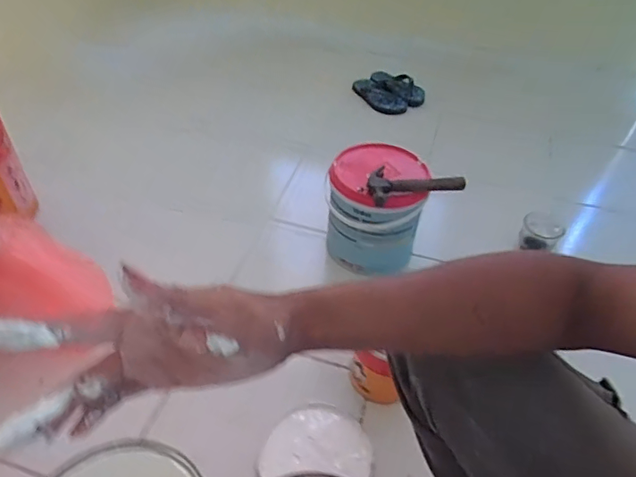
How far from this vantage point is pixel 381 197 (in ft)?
2.71

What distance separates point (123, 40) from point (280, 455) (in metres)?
1.24

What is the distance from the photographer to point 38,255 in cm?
75.1

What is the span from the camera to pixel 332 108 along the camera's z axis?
55.81 inches

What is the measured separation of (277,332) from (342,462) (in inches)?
19.82

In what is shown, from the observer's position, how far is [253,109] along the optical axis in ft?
4.84

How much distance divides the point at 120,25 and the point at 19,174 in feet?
2.16

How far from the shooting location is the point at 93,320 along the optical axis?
802 millimetres

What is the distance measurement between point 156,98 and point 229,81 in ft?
0.82

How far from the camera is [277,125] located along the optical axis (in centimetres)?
152.1

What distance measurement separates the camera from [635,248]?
133.5cm

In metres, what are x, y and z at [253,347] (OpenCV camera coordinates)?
(-0.040, 0.066, 0.308)

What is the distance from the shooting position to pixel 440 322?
1.278 feet

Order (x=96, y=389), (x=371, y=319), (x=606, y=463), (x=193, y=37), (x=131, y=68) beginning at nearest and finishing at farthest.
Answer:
(x=96, y=389), (x=371, y=319), (x=606, y=463), (x=193, y=37), (x=131, y=68)

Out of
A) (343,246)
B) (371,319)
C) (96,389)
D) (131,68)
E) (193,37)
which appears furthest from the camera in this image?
(131,68)

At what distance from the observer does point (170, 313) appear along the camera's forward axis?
10.59 inches

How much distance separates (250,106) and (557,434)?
1.23 metres

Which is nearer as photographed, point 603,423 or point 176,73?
point 603,423

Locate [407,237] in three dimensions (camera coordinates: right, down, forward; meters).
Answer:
(0.161, -0.002, 0.906)

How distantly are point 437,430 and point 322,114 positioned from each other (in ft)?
3.68

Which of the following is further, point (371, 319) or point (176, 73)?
point (176, 73)

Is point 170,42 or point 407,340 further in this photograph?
point 170,42

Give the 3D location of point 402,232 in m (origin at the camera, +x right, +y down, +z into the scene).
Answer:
(0.150, -0.010, 0.895)
